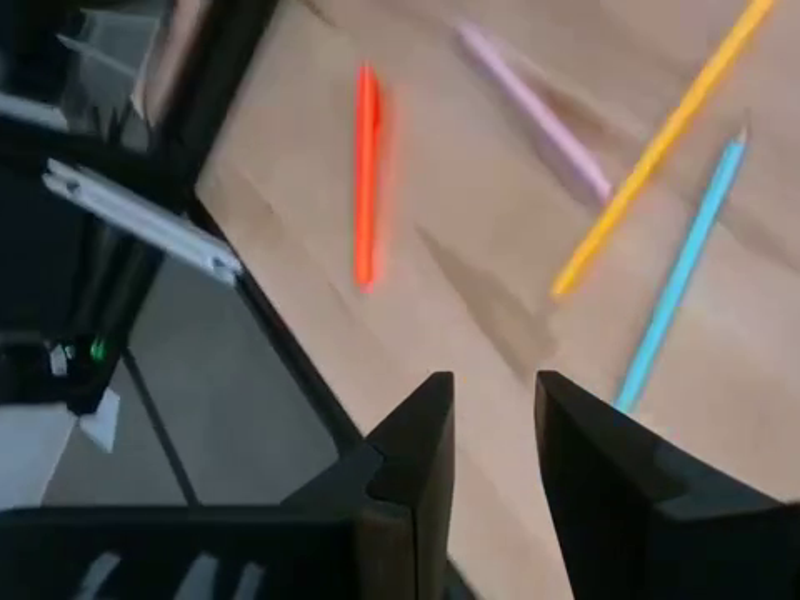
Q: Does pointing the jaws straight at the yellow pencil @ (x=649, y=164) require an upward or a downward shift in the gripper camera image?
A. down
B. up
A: B
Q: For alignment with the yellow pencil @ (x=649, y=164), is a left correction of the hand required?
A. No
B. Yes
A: A
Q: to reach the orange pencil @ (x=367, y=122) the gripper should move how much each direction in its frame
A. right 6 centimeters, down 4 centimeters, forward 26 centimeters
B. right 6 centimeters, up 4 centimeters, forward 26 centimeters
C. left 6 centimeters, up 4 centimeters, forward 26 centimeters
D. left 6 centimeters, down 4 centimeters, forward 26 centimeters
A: C
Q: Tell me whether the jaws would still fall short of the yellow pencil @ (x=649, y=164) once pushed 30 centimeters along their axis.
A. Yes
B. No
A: B
